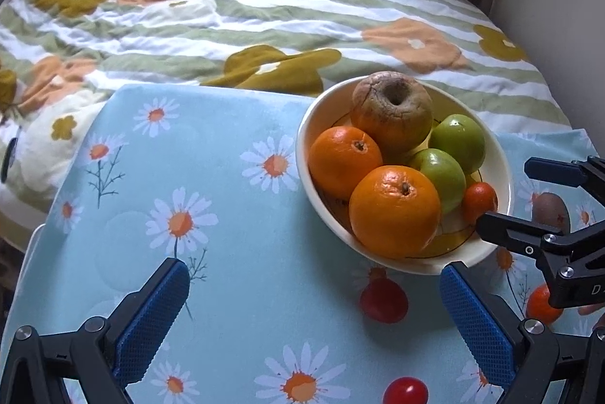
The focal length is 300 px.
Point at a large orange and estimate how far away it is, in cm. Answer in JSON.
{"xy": [394, 204], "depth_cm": 16.7}
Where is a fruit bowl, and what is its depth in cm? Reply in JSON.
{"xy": [456, 241], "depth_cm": 22.7}
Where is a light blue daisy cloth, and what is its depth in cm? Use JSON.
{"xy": [262, 388], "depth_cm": 16.3}
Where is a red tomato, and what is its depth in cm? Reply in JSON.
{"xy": [405, 399], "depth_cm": 14.4}
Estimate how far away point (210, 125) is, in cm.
27.7
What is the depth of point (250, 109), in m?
0.293
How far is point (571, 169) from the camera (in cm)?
17.1
